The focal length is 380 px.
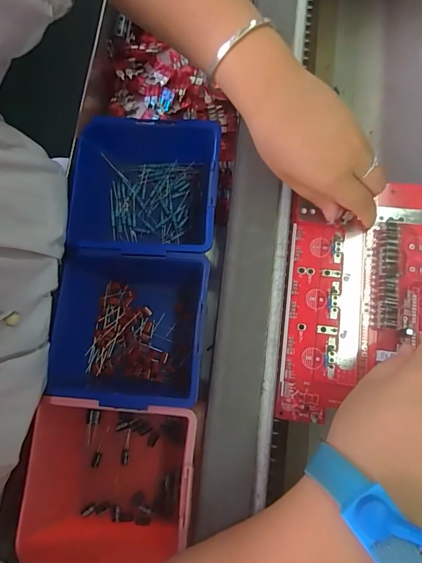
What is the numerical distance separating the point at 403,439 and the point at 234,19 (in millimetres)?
277

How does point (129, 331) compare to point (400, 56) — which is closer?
point (129, 331)

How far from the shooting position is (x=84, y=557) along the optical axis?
27.1 centimetres

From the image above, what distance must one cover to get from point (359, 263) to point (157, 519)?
0.27 m

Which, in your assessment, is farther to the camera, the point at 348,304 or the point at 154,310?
the point at 154,310

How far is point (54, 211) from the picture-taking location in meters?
0.29

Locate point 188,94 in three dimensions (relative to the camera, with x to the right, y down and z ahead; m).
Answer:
(-0.024, -0.199, 0.402)

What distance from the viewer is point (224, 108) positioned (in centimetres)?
39.3

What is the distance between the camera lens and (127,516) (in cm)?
31.7

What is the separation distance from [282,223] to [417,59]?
13.12 inches

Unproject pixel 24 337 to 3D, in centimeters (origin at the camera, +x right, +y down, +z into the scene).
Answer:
(-13.3, 4.0, 27.0)

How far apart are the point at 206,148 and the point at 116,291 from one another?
0.16 metres

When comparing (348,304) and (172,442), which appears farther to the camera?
(172,442)

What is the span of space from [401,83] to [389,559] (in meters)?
0.50

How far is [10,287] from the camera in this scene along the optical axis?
0.849 feet

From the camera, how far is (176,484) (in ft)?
1.04

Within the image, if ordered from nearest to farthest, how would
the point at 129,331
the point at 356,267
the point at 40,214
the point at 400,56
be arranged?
the point at 40,214 < the point at 356,267 < the point at 129,331 < the point at 400,56

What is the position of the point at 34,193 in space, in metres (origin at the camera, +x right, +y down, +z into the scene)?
(-0.127, -0.064, 0.273)

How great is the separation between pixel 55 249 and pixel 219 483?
0.21m

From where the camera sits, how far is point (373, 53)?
1.640 feet

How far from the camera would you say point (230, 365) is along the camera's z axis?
0.28 metres

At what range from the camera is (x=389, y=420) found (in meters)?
0.20

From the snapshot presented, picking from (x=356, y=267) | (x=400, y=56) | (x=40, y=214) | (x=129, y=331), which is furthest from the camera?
(x=400, y=56)
